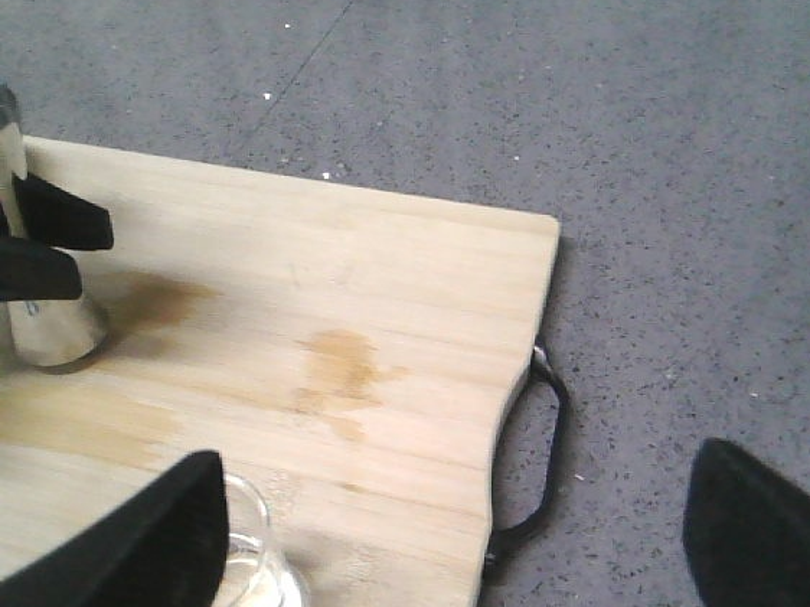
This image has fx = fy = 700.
Is the black loop handle sitting left or right of the fingertips?
Right, I think.

How far is the black loop handle in front of your fingers, counting only the direction they point?
Looks like 0.121 meters.

